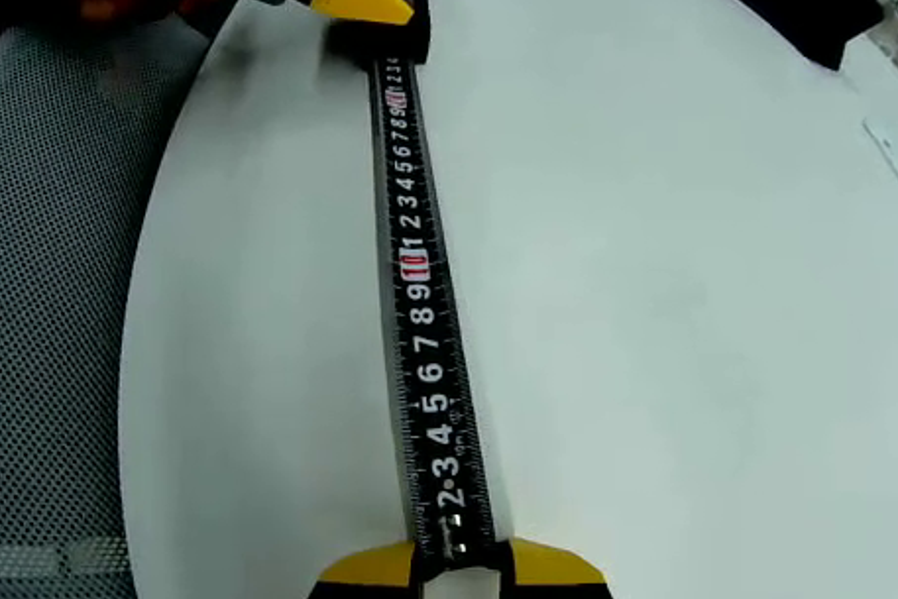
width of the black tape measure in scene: 2.2 cm
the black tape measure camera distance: 11.7 cm
